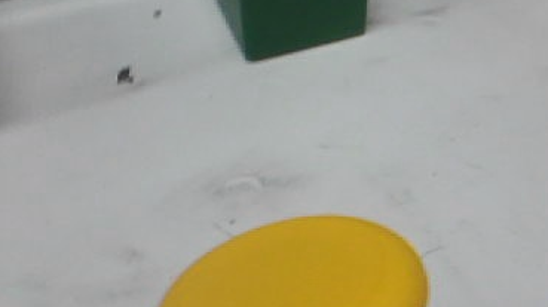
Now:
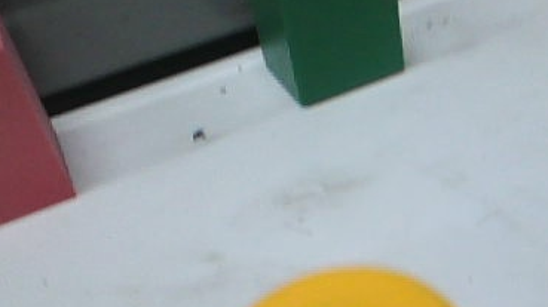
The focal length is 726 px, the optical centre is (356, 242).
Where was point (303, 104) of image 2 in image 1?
[248, 57]
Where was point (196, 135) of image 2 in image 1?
[122, 75]
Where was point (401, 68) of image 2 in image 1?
[362, 30]
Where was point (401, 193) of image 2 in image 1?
[342, 204]
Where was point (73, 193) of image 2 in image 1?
out of view
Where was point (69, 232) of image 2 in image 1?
out of view
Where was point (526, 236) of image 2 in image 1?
[462, 285]
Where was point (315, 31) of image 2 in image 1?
out of view
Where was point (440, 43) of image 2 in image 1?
out of view
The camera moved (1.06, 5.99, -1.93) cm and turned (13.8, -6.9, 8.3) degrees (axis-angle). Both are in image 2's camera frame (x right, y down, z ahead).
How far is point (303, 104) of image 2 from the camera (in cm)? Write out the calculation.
Match in image 1: (248, 57)
Lens distortion: small
Corrected for the turn = (248, 57) rotated by (-13.8, 6.9, -8.3) degrees = (326, 247)
Shift in y = 247 - 104 = 143 px
Pixels from centre = 247 - 242 = 5 px
Depth = (focal length · move down - pixels from centre · move ahead) / shift = (726 · 5.99 - 5 · (-1.93)) / 143 = (4348.74 - (-9.65)) / 143 = 4358.39 / 143 = 30.5 cm
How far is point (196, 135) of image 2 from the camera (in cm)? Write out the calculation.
Match in image 1: (122, 75)
Lens distortion: small
Corrected for the turn = (122, 75) rotated by (-13.8, 6.9, -8.3) degrees = (211, 282)
Shift in y = 282 - 135 = 147 px
Pixels from centre = 282 - 242 = 40 px
Depth = (focal length · move down - pixels from centre · move ahead) / shift = (726 · 5.99 - 40 · (-1.93)) / 147 = (4348.74 - (-77.2)) / 147 = 4425.94 / 147 = 30.1 cm
